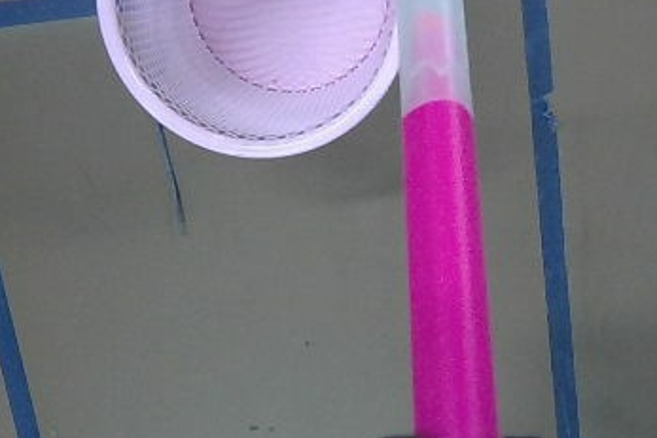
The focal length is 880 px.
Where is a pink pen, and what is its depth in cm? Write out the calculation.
Pixel: (449, 289)
Edge pixels: (409, 282), (485, 276)
Apparent size = √((485 − 409)² + (282 − 276)²) = 76 px
Actual size ≈ 1.5 cm
Depth = focal length × actual size / apparent size = 880 × 1.5 / 76 = 17.4 cm
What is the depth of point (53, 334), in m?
0.383
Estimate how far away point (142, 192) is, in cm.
36.8
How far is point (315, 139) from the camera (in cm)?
26.1
